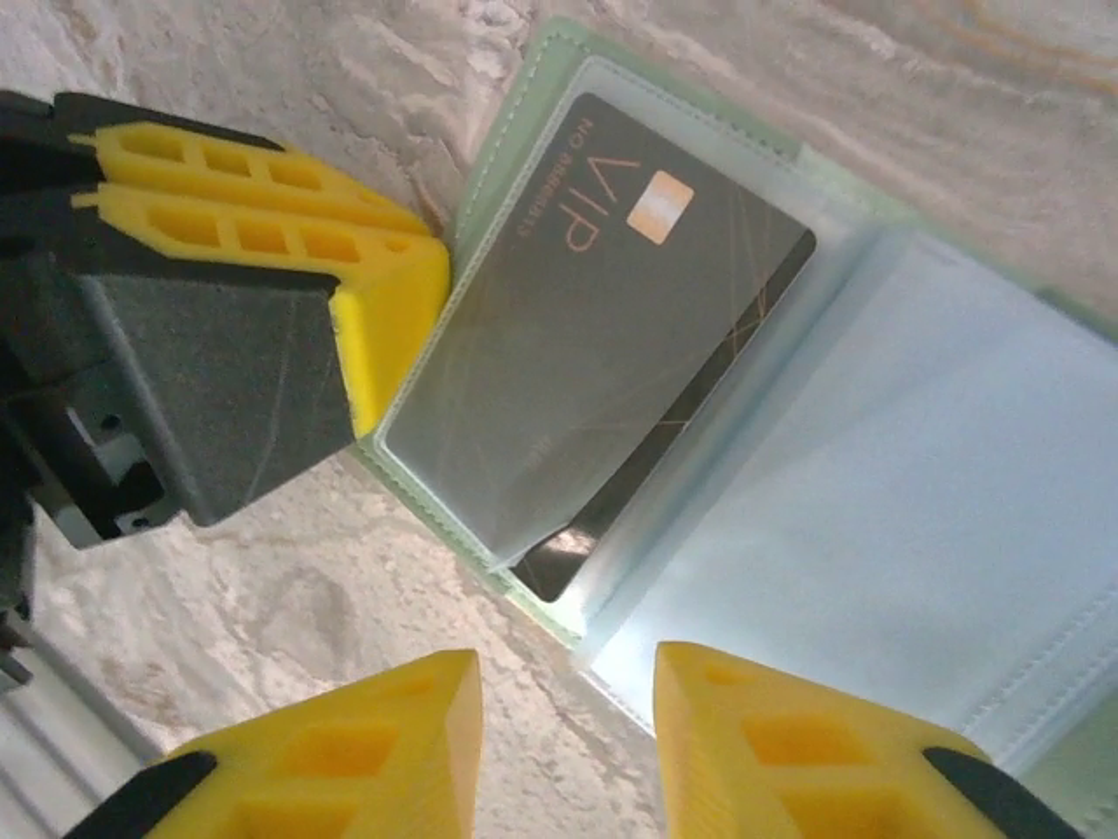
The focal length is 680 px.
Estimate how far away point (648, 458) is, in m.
0.135
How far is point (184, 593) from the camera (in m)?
0.199
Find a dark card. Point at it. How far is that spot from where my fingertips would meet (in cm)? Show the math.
Where the fingertips would meet: at (568, 678), depth ≈ 9.3 cm
Dark card: at (634, 266), depth ≈ 13.4 cm
Ahead = object depth − fingertip depth = 13.4 − 9.3 = 4.1 cm
Right of the fingertips ≈ 1.3 cm
Down from the fingertips ≈ -6.5 cm
Straight-line distance = √(ahead² + right² + down²) = √(4.1² + 1.3² + (-6.5)²) = 7.8 cm
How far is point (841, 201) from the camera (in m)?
0.119
